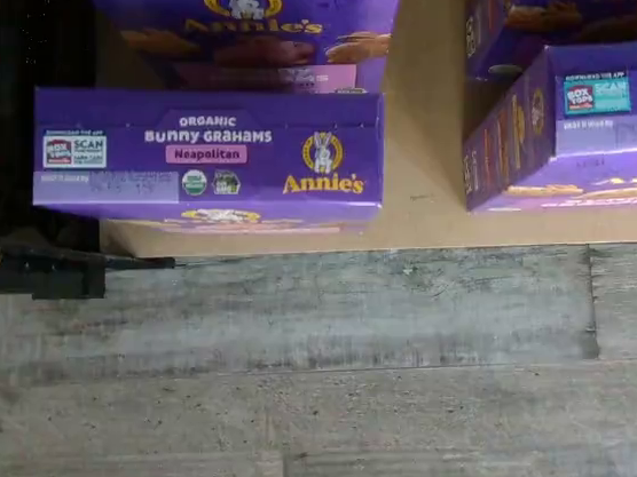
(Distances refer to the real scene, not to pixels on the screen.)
Between pixel [429, 117] and pixel [76, 44], how far is it?
about 23.9 cm
how far away is pixel [429, 117] from the camera in this shot
about 47.0 cm
Camera-to-pixel [46, 268] range?
about 44.8 cm
In this image, which is closer: pixel [525, 80] or pixel [434, 21]?
pixel [525, 80]
Looking at this photo, what's the depth of pixel [76, 44]?
about 45.7 cm
How far is pixel [608, 344] from where the picture was taken?
about 52.0 cm
Now find how far pixel [462, 332] is from pixel [46, 268].
about 30.0 cm
Camera distance of pixel [462, 332]?
about 52.6 cm
